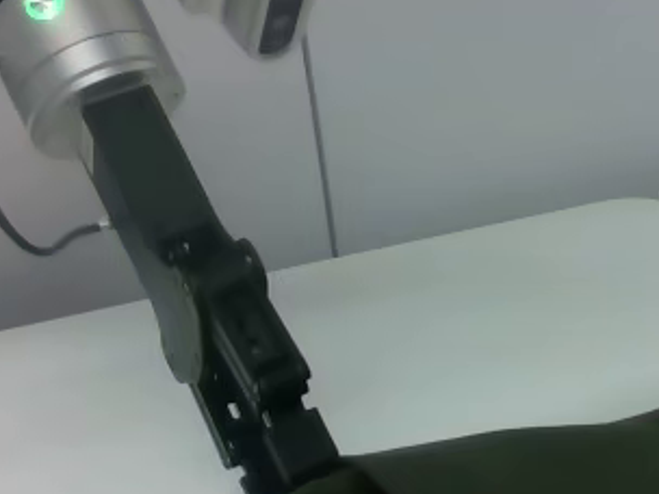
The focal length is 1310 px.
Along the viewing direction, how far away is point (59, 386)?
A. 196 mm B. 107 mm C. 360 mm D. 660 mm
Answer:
D
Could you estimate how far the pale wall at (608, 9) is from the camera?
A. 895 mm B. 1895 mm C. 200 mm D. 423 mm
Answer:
A
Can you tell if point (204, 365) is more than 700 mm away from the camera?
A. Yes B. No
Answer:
B
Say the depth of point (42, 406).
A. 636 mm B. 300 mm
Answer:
A
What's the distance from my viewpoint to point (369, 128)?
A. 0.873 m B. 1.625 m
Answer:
A
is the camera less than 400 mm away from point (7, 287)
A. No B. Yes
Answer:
A
